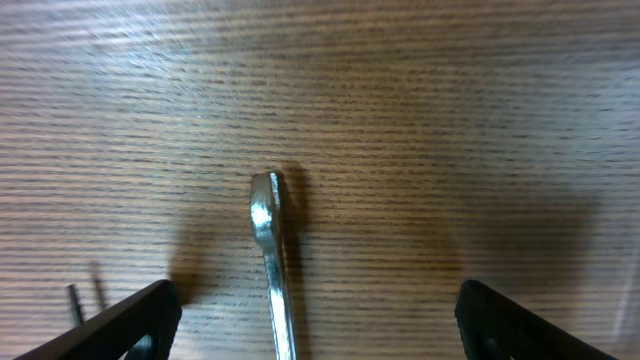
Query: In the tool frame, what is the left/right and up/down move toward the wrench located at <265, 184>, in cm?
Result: It's 1.4 cm to the left and 3.3 cm up.
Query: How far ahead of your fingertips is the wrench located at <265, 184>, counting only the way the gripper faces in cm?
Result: Around 0.7 cm forward.
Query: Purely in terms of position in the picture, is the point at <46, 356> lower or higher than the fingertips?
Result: The point at <46, 356> is lower in the picture.
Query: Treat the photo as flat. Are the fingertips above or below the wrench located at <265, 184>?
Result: In the photo, the fingertips are below the wrench located at <265, 184>.
